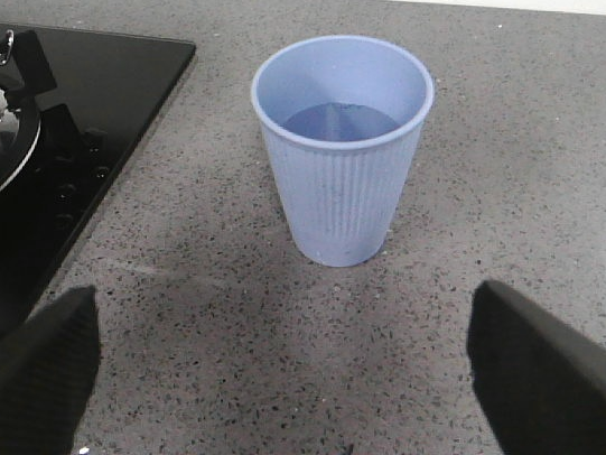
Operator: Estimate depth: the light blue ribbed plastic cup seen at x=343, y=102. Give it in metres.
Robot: Roughly 0.285 metres.
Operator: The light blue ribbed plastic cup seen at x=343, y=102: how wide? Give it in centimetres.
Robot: Maybe 7.3 centimetres.
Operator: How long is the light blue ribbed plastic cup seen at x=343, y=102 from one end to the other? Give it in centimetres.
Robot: My estimate is 11.3 centimetres.
